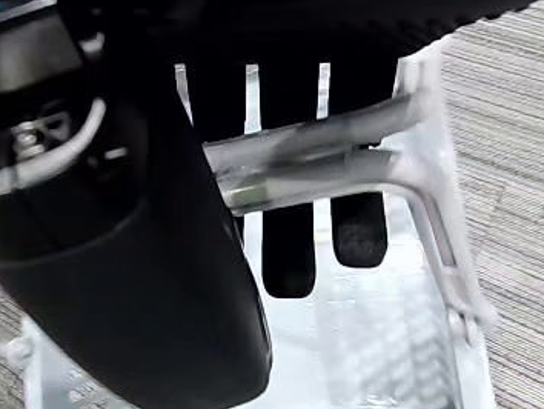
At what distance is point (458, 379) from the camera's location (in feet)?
0.64

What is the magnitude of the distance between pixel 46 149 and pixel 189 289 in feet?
0.10

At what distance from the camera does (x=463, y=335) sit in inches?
7.26

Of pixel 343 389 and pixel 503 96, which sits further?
pixel 503 96

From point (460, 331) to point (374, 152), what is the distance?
0.389 ft

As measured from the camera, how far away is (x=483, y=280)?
615 mm

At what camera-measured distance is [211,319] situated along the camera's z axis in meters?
0.08

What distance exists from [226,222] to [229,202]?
0.055 feet

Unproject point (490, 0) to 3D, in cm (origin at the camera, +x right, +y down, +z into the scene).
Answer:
(2.8, -2.6, 6.0)

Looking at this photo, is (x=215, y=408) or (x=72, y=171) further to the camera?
(x=215, y=408)

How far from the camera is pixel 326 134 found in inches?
3.67

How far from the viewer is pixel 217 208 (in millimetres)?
73

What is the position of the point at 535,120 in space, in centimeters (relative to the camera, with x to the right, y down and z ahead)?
(39.3, -12.5, 70.7)

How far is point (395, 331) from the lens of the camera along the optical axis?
414 millimetres

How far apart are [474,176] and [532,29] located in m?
0.30

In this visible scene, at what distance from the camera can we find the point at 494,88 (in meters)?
0.74

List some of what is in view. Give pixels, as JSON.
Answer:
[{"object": "basket handle", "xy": [305, 154]}]

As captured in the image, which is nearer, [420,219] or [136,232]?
[136,232]
